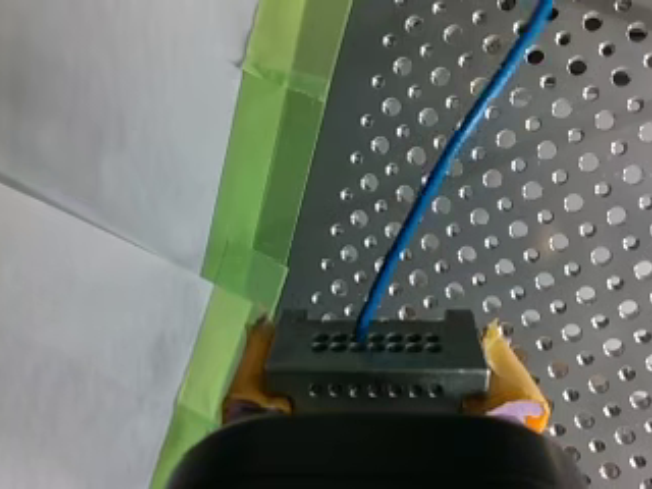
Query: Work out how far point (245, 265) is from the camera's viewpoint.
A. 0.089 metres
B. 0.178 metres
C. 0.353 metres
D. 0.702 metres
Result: C
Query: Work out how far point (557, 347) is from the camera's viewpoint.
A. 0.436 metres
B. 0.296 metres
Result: B
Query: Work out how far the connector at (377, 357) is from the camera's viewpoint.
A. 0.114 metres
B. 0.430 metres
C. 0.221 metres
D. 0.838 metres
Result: A
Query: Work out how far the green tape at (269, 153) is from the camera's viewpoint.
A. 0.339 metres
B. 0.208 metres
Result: A
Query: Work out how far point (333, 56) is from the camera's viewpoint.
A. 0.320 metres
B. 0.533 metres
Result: A
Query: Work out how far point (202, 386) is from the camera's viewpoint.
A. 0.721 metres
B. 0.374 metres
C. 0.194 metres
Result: B
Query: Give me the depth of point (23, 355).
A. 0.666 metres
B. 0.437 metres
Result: B
